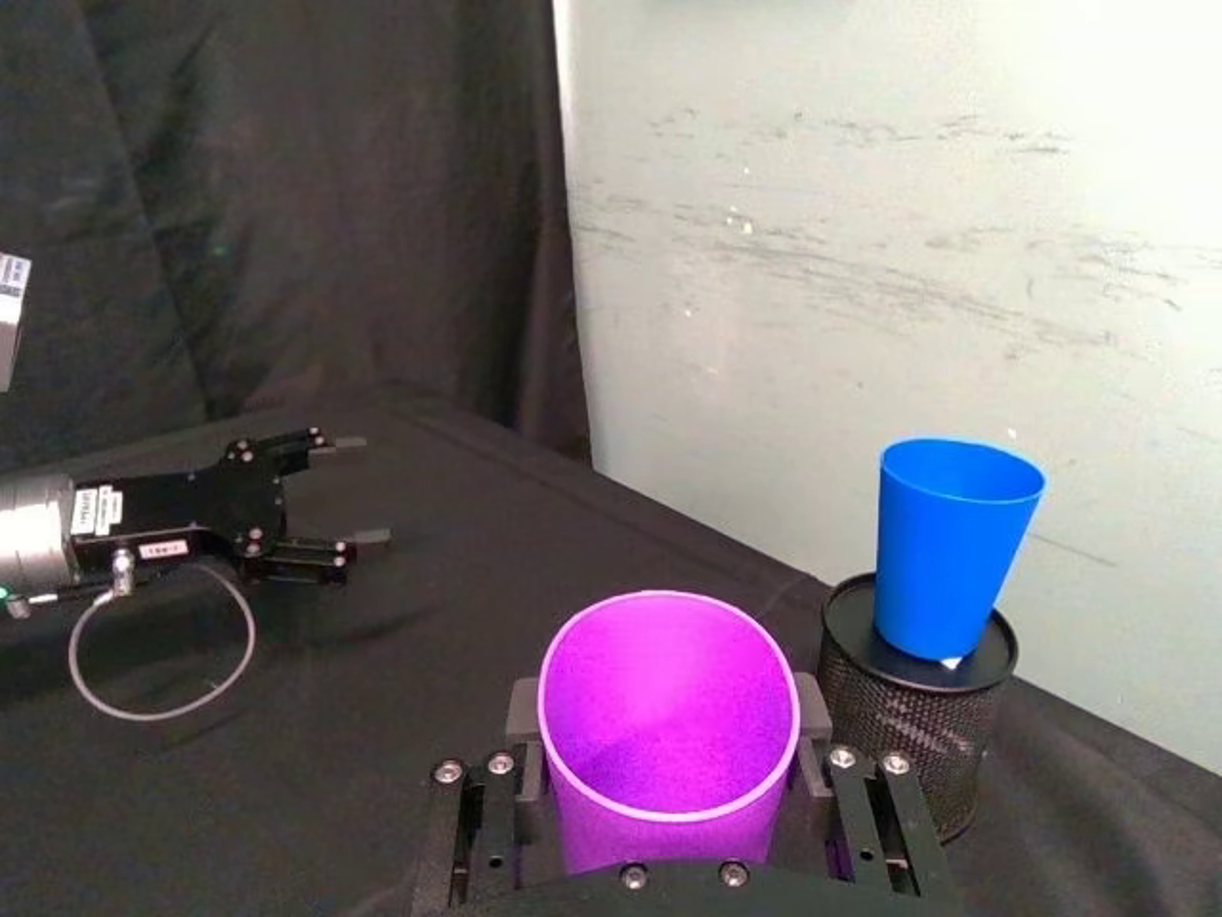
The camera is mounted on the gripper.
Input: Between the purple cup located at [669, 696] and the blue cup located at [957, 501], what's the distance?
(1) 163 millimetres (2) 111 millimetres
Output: (1) 163 millimetres
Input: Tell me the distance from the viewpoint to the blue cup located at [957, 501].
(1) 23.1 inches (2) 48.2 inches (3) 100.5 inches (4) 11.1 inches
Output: (4) 11.1 inches
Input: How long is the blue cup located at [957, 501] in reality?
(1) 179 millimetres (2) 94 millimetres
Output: (2) 94 millimetres
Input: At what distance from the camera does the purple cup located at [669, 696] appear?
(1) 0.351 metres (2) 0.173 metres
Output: (2) 0.173 metres
